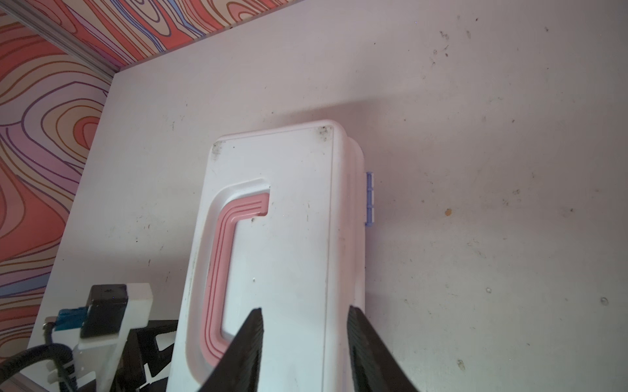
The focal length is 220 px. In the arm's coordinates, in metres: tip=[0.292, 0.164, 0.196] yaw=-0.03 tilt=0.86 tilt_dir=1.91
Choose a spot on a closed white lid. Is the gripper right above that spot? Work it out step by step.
Closed white lid: pixel (289, 220)
Spot straight below the gripper: (332, 305)
Gap right in the image ~ -0.031 m
Gap up in the image ~ 0.055 m
Image right, in the arm's axes = (cos(yaw), sin(yaw)) = (cos(-0.03), sin(-0.03)) = (1.000, -0.030)
Image up, in the arm's axes = (-sin(yaw), cos(yaw)) = (0.030, 1.000)
Move = gap right * image right + gap up * image up = -0.031 * (1.000, -0.030) + 0.055 * (0.030, 1.000) = (-0.029, 0.056) m
Goal = tip + move = (0.292, 0.164) + (-0.029, 0.056) = (0.263, 0.220) m
Distance to move = sqrt((-0.029)**2 + 0.056**2) = 0.063 m
Lined up (within 0.02 m)? 0.063 >= 0.02, so no
